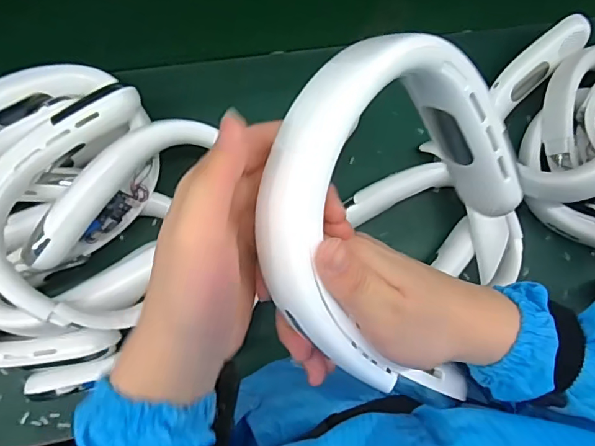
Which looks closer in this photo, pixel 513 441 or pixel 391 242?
pixel 513 441

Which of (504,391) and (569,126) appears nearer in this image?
(504,391)

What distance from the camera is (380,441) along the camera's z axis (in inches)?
11.40

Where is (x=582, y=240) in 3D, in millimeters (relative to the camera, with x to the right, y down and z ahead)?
(346, 21, 563)

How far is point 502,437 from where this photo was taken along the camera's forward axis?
0.839ft

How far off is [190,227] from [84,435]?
0.343ft

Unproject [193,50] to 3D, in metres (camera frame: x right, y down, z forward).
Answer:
(-0.151, -0.257, 0.765)

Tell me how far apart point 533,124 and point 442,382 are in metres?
0.418

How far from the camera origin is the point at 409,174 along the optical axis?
530mm

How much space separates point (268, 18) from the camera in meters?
0.722

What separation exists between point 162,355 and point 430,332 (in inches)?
4.96

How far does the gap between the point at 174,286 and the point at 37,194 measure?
0.334 meters

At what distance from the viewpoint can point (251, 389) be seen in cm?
42.1

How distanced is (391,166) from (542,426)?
0.392 metres

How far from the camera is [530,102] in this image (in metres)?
0.588

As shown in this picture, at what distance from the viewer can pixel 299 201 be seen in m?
0.225

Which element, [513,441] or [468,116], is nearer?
[513,441]

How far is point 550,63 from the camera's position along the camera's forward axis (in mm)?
567

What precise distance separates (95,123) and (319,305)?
1.099 ft

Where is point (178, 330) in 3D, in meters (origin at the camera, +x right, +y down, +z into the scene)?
(-0.050, 0.047, 0.220)

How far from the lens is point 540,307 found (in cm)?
26.6

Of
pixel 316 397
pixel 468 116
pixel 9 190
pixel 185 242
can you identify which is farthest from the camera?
pixel 9 190

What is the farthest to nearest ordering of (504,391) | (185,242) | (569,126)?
1. (569,126)
2. (504,391)
3. (185,242)
